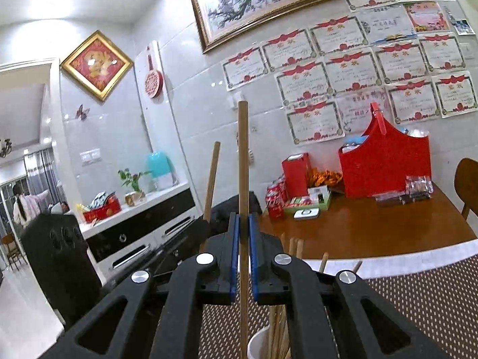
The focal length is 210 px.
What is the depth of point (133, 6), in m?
1.278
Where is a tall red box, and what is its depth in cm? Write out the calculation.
Pixel: (296, 169)
Edge pixels: (284, 178), (308, 173)
Size in pixels = √((308 - 284)² + (178 - 173)²) = 25 px
Actual size ≈ 11.7 cm
Depth = focal length × actual size / size in pixels = 210 × 11.7 / 25 = 98.3 cm
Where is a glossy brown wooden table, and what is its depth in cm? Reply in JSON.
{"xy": [378, 225], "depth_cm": 54.1}
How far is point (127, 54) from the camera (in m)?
1.475
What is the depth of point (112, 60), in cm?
135.5
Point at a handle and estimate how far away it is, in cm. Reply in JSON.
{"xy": [378, 118], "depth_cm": 65.3}
